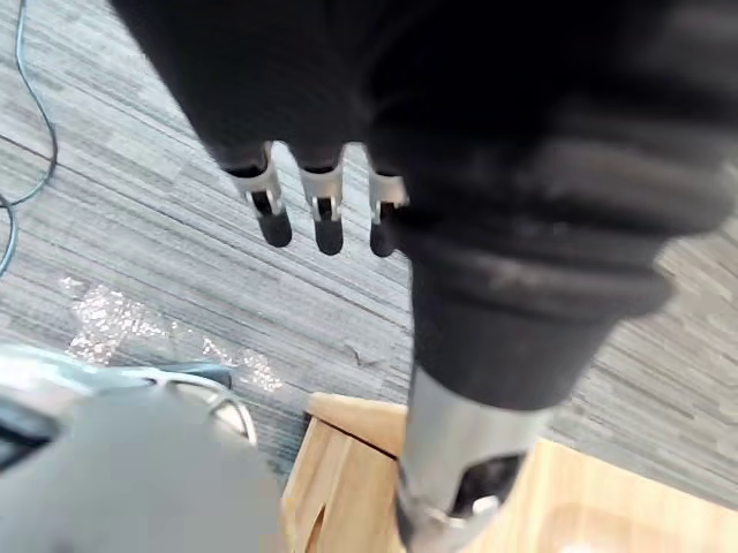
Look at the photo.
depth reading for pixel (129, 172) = 536 mm
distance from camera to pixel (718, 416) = 908 mm
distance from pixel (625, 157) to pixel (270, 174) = 120 mm
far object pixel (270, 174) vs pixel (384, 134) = pixel (270, 174)
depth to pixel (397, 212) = 65 mm
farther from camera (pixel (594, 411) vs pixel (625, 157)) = pixel (594, 411)
